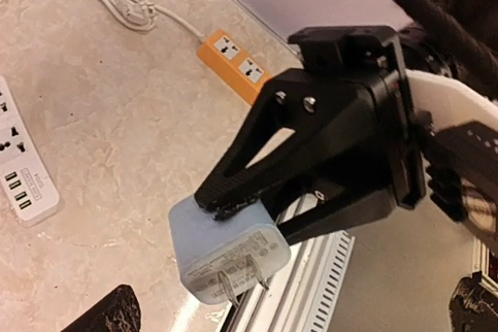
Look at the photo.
* **TCP to the white power strip at pixel (26, 181) along tool axis:** 0.171m
* **TCP to the white charger at pixel (228, 256) along tool axis:** 0.028m
* **L/R of the white power strip at pixel (26, 181) w.r.t. gripper:** left
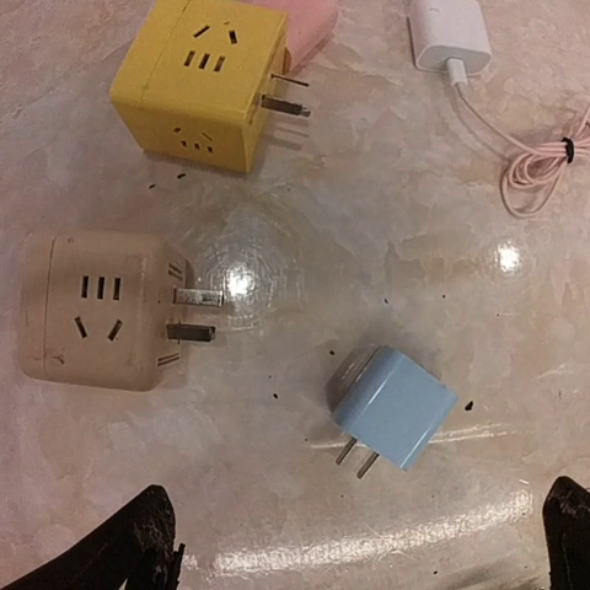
* **TCP to the yellow cube adapter at pixel (199, 73) along tool axis:** 0.104m
* **TCP to the beige cube adapter at pixel (103, 295) along tool axis:** 0.058m
* **L/R of the beige cube adapter at pixel (103, 295) w.r.t. gripper:** left
